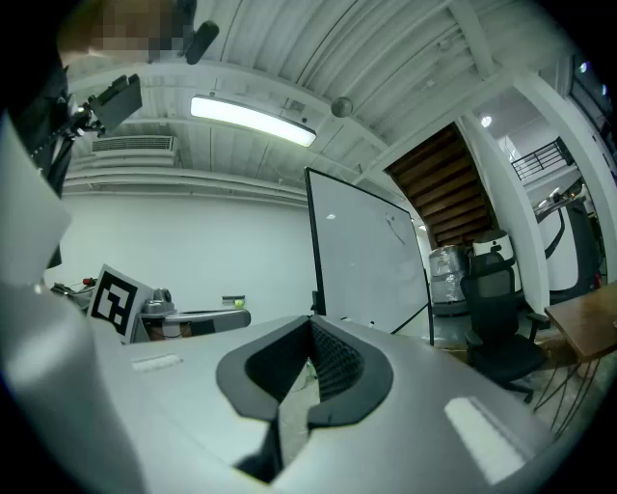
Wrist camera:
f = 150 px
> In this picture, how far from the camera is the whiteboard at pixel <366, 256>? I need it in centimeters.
About 72.1 centimeters.
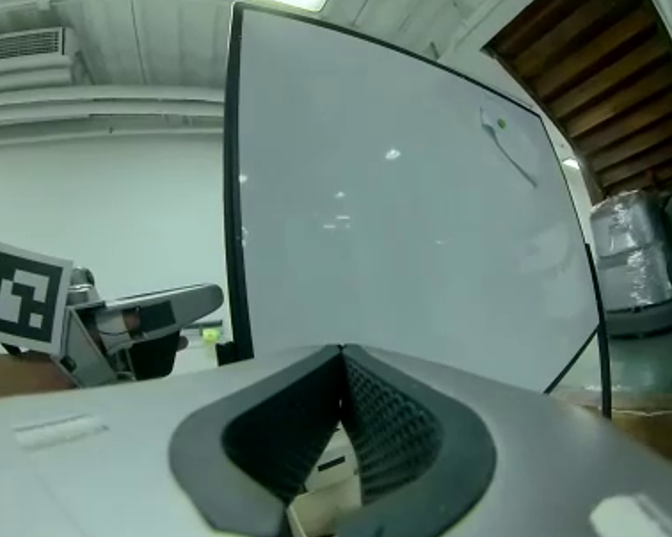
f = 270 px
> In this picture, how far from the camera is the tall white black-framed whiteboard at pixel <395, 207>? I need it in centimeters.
About 45.2 centimeters.
